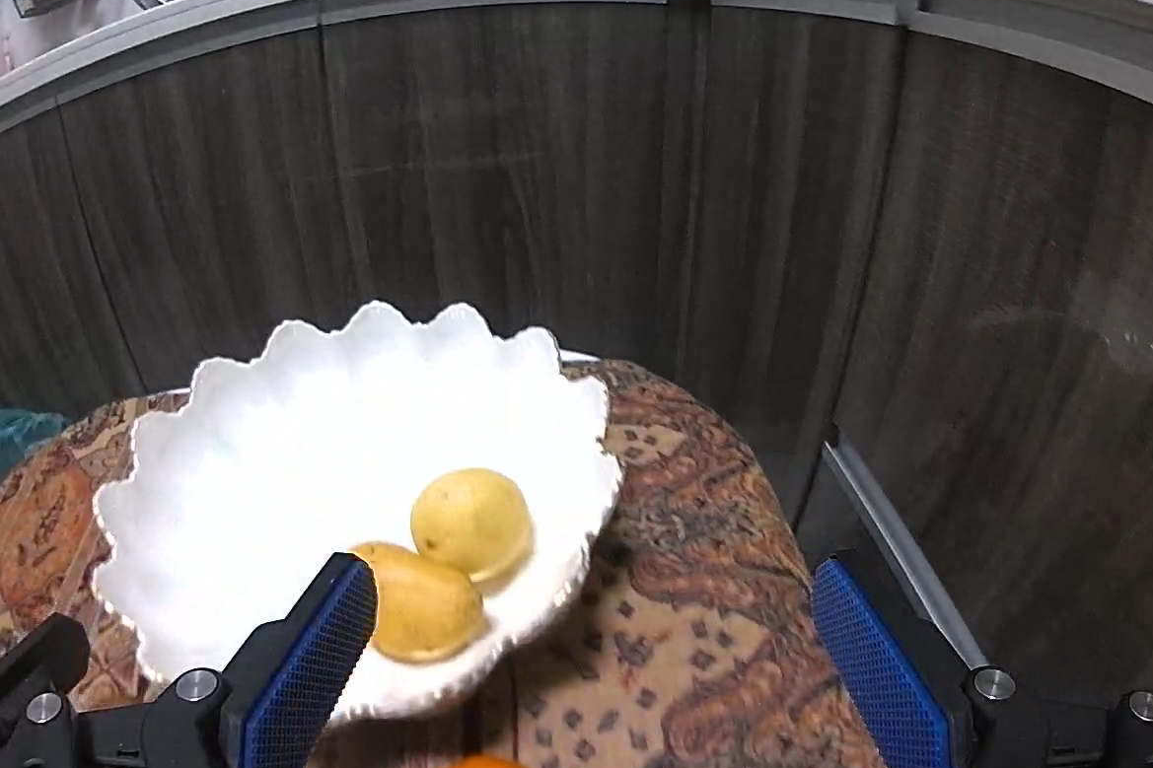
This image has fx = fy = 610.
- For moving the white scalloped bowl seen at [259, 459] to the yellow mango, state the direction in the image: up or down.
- Down
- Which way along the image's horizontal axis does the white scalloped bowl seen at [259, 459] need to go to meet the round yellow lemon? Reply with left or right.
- Right
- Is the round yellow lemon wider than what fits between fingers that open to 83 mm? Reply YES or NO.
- NO
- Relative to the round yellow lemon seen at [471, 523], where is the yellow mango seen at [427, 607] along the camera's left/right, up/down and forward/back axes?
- Left: 16 mm, down: 33 mm, back: 23 mm
